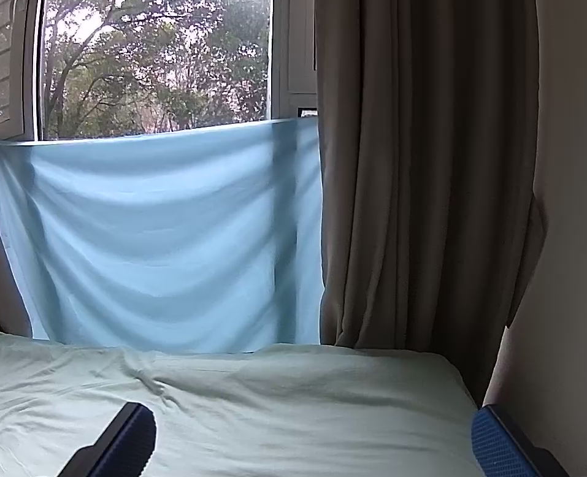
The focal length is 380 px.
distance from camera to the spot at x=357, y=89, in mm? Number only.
791

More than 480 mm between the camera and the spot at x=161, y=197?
yes

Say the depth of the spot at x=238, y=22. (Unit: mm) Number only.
989

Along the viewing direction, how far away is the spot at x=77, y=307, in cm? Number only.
121.4

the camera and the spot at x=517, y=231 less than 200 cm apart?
yes

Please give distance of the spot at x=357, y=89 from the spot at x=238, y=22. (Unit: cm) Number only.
48.1

